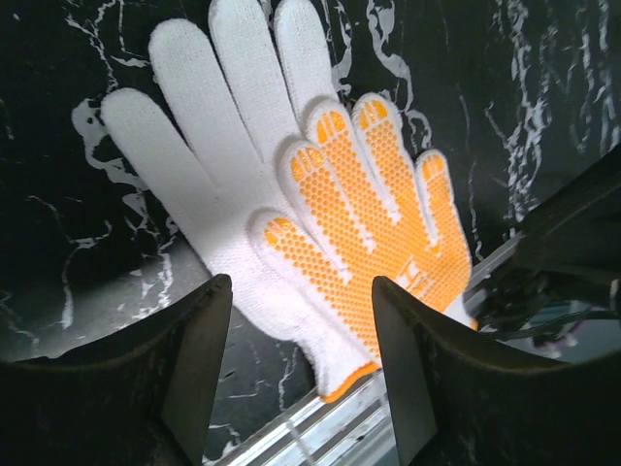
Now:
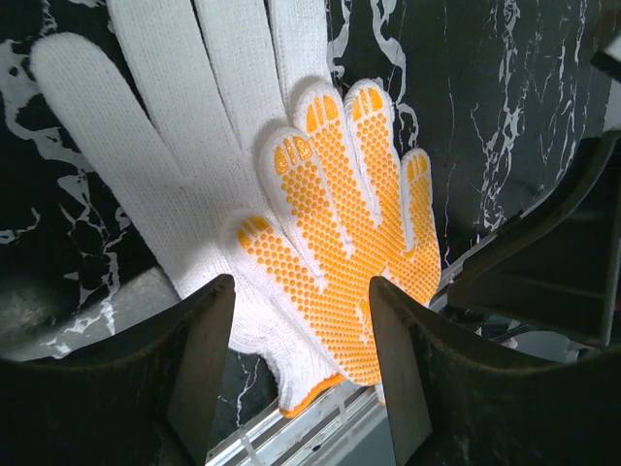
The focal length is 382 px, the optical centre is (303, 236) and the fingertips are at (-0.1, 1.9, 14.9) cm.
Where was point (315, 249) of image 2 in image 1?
[336, 245]
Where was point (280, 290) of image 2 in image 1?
[307, 282]
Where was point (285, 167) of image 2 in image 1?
[302, 174]
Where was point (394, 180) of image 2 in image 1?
[408, 179]
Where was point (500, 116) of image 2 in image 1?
[519, 111]
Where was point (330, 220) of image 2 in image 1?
[348, 219]
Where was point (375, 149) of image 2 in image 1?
[385, 152]
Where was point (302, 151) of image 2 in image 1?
[314, 160]
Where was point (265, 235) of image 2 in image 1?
[290, 234]
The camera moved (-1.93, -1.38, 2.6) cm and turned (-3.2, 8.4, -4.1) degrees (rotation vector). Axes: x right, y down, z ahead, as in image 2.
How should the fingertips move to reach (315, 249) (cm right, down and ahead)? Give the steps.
In image 1: (336, 245)
Lens distortion: small
With the camera's turn undone = (336, 245) rotated by (3.2, -8.4, 4.1) degrees = (280, 224)
Parallax in x = 280 - 315 = -35 px
Pixels from centre = 280 - 303 = -23 px
Depth = (focal length * move right - pixels from centre * move ahead) / parallax = (382 * (-1.93) - (-23) * 2.6) / (-35) = (-737.26 - (-59.8)) / (-35) = -677.46 / (-35) = 19.4 cm
Right of the camera = (x - centre x) * depth / focal length = (315 - 303) * 19.4 / 382 = 0.6 cm
Down from the camera = (y - centre y) * depth / focal length = (249 - 236) * 19.4 / 382 = 0.7 cm
From the fingertips = (right, down, depth) - fingertips = (0.6, 0.7, 19.4) - (-0.1, 1.9, 14.9) = (0.7, -1.2, 4.5) cm
Between the fingers? no
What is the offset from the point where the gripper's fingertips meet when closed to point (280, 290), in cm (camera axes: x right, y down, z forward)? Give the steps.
In image 1: (307, 282)
Lens distortion: small
With the camera's turn undone = (307, 282) rotated by (3.2, -8.4, 4.1) degrees = (248, 259)
Parallax in x = 248 - 280 = -32 px
Pixels from centre = 248 - 303 = -55 px
Depth = (focal length * move right - pixels from centre * move ahead) / parallax = (382 * (-1.93) - (-55) * 2.6) / (-32) = (-737.26 - (-143)) / (-32) = -594.26 / (-32) = 18.6 cm
Right of the camera = (x - centre x) * depth / focal length = (280 - 303) * 18.6 / 382 = -1.1 cm
Down from the camera = (y - centre y) * depth / focal length = (290 - 236) * 18.6 / 382 = 2.6 cm
From the fingertips = (right, down, depth) - fingertips = (-1.1, 2.6, 18.6) - (-0.1, 1.9, 14.9) = (-1.0, 0.7, 3.7) cm
Between the fingers? no
